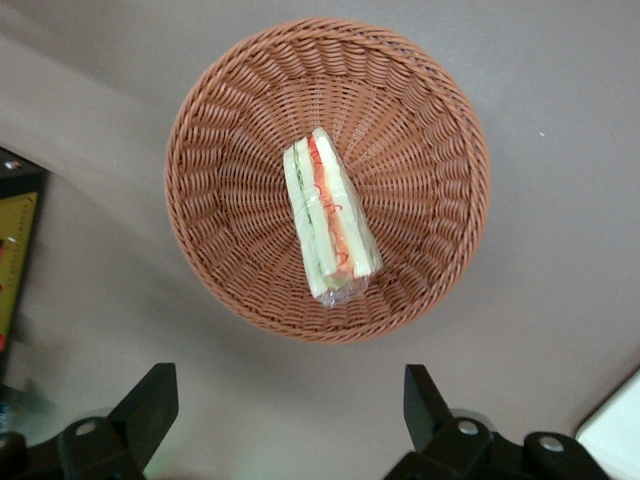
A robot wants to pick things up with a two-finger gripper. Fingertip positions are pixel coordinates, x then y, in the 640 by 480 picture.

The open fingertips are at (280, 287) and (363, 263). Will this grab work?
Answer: No

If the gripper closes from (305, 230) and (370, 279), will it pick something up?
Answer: No

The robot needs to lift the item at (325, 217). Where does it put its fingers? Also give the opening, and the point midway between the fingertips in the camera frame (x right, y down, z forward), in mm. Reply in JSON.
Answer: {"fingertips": [[293, 260], [367, 216]], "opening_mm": 72, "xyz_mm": [6, -5, 315]}

